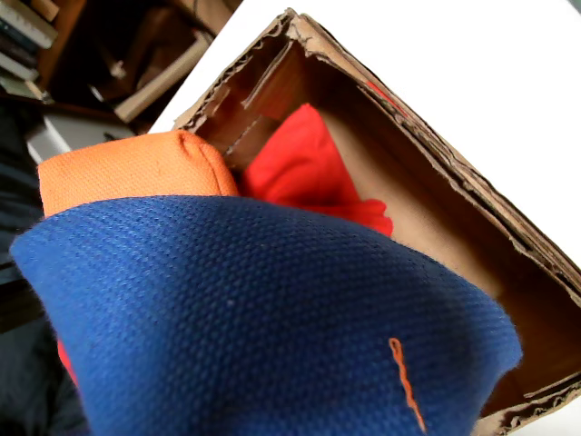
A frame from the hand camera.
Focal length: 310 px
From the lens, point (571, 92) is about 138 mm away.
The depth of point (464, 134) is 156 mm.
From the lens, point (487, 44) is about 142 mm away.
From the lens, point (467, 15) is about 141 mm away.
The image puts point (372, 113) at a depth of 164 mm.
Point (575, 83) sits 137 mm from the camera.
In camera coordinates, point (572, 167) has a depth of 146 mm.
The real-world distance between point (372, 113) and point (487, 44) is approximately 57 mm.
